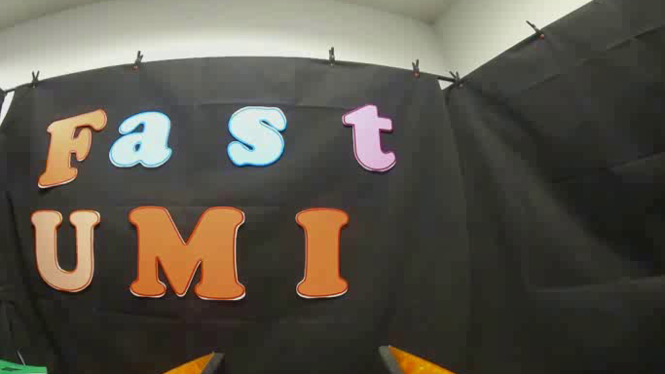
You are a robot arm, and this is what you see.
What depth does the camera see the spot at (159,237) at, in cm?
87.9 centimeters
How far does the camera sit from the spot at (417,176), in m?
1.157 meters
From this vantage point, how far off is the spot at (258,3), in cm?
208.4 centimeters
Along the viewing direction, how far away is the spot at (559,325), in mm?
701 millimeters
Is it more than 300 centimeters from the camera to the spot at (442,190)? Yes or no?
no
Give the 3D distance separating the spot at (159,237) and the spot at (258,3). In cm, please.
222.2 centimeters
